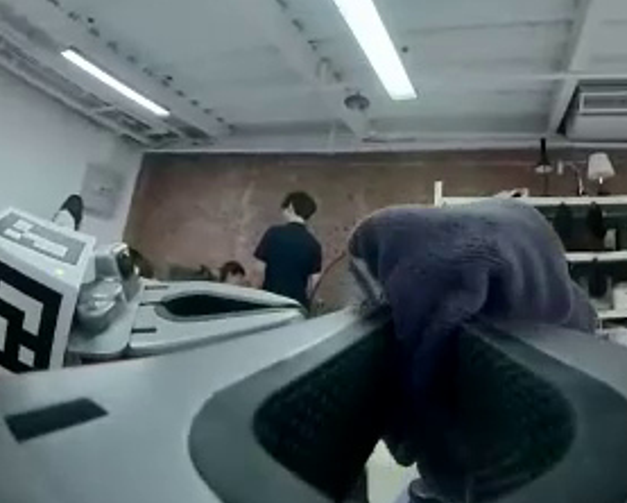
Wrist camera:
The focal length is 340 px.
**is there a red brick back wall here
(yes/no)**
yes

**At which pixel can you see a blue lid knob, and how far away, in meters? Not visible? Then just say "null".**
null

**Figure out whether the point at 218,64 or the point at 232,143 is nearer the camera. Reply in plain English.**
The point at 218,64 is closest.

